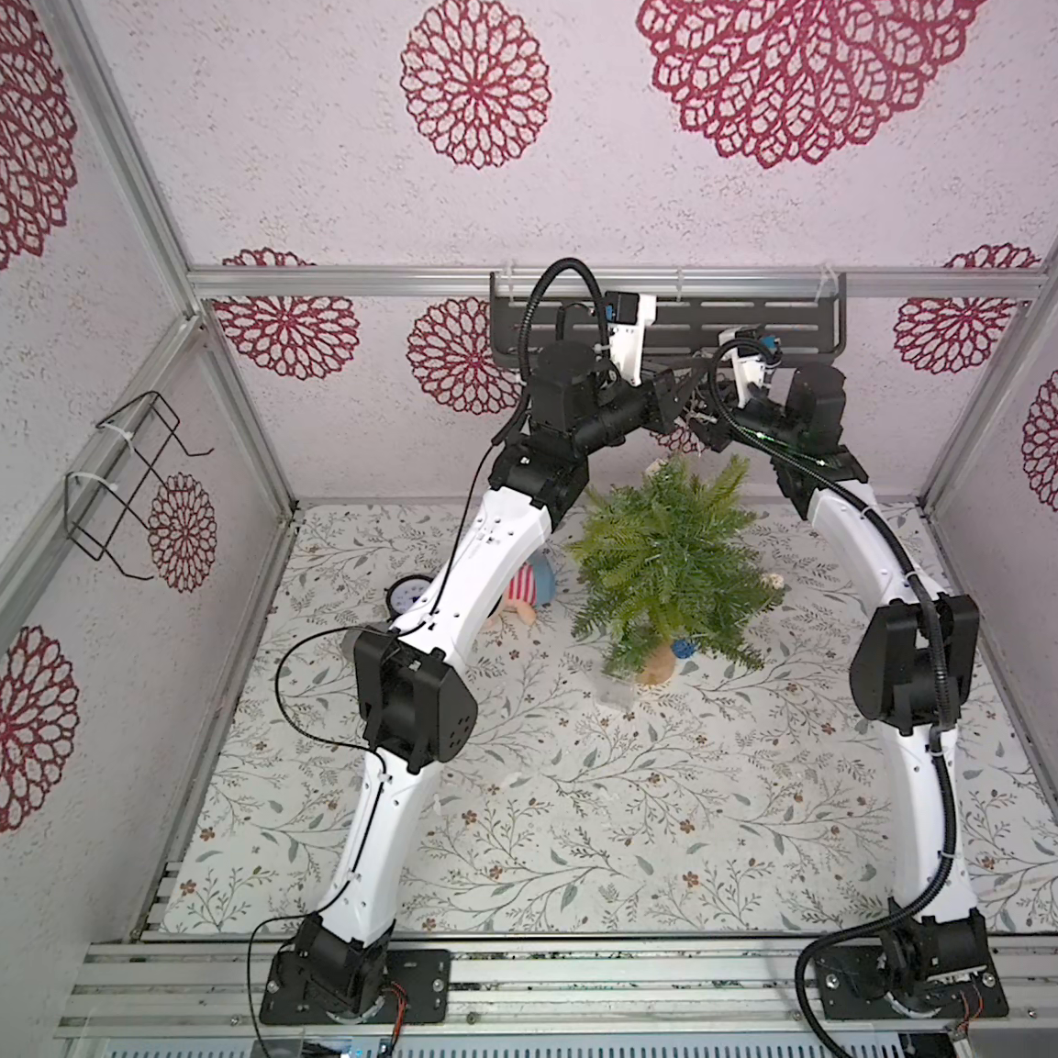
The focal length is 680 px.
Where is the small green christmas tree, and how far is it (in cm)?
(667, 562), 76.4 cm
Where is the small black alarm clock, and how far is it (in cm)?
(406, 590), 107.5 cm
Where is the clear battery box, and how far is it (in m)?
(606, 690), 0.962 m
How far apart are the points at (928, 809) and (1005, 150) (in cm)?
79.1
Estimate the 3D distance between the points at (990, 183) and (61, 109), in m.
1.093
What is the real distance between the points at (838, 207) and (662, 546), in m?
0.520
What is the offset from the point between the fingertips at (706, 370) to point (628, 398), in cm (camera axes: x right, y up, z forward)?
-9.3, -4.7, -5.9
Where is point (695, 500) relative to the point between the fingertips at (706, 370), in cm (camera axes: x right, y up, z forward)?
-0.8, -14.5, 2.8
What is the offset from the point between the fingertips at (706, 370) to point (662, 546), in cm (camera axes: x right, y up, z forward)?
-5.1, -20.0, -0.6
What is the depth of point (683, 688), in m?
0.998
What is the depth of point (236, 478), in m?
1.126
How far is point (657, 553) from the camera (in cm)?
77.2
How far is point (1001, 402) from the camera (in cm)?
108.8
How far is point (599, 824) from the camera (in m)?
0.873
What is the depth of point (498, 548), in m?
0.625
